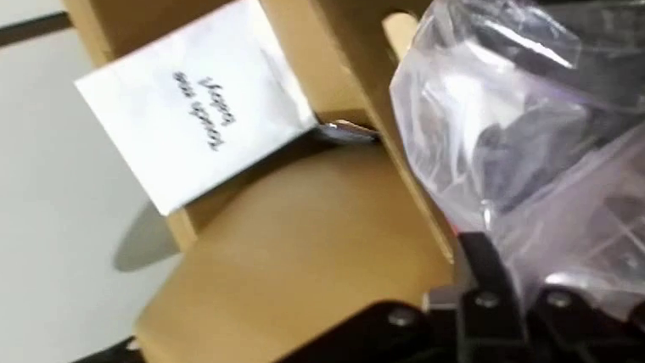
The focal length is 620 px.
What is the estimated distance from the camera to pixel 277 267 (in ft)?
2.650

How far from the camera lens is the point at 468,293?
0.130 meters

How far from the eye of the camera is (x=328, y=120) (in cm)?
107.1

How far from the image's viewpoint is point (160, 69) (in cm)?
98.8

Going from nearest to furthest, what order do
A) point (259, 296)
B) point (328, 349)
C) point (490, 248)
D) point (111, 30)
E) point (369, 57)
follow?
point (328, 349)
point (490, 248)
point (369, 57)
point (259, 296)
point (111, 30)

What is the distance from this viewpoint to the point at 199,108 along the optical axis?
1.018m

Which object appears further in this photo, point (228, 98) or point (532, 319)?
point (228, 98)

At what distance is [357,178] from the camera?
92.2 centimetres

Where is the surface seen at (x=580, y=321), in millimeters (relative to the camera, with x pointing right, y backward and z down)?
(51, -117, 27)

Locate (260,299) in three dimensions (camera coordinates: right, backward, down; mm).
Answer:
(-75, -763, 145)

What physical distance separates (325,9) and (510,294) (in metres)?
0.401

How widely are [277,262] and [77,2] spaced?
497mm

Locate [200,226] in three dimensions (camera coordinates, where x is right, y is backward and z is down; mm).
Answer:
(-198, -1042, 74)

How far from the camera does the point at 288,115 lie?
1089 millimetres

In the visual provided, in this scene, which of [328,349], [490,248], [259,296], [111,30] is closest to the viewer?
[328,349]

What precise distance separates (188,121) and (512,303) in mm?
925

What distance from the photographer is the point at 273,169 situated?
1.116 metres

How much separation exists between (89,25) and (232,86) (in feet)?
0.728

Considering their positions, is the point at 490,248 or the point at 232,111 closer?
the point at 490,248

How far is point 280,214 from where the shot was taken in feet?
3.059

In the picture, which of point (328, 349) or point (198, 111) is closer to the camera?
point (328, 349)

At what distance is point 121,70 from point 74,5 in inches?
4.95

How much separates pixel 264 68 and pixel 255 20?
0.079 meters
